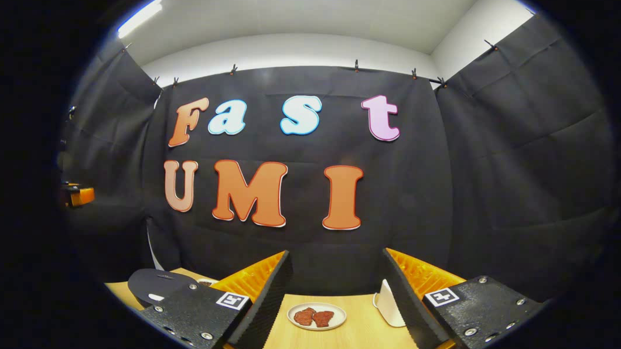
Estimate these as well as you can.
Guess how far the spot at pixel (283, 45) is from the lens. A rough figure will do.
118 centimeters
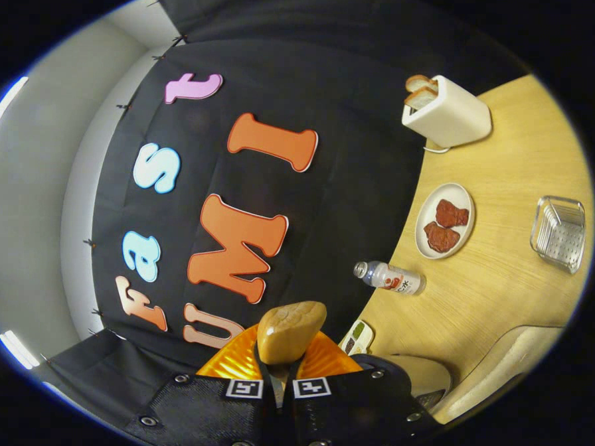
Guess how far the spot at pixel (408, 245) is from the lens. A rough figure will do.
61 centimeters
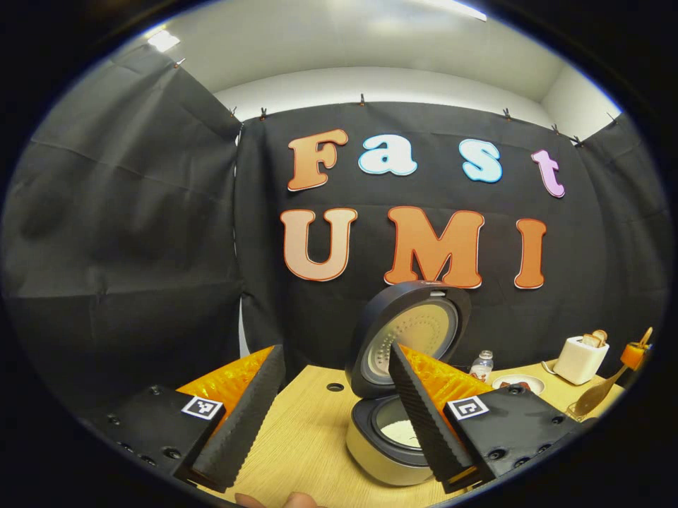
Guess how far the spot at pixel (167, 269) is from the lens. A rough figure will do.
54 centimeters
